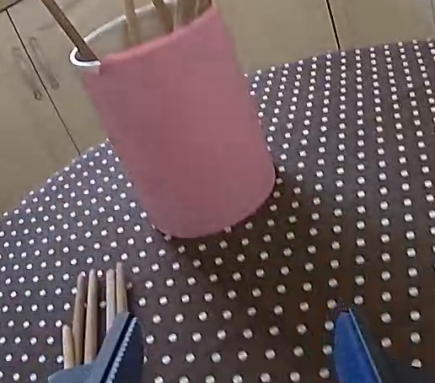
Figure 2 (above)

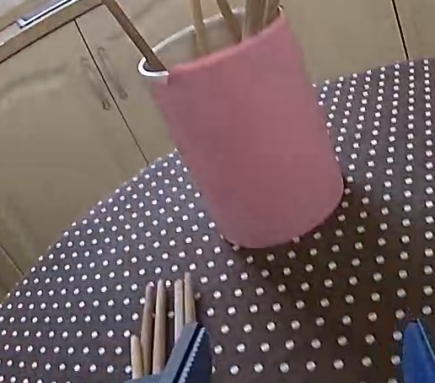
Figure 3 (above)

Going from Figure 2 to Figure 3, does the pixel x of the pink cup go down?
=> No.
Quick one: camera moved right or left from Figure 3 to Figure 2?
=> Right.
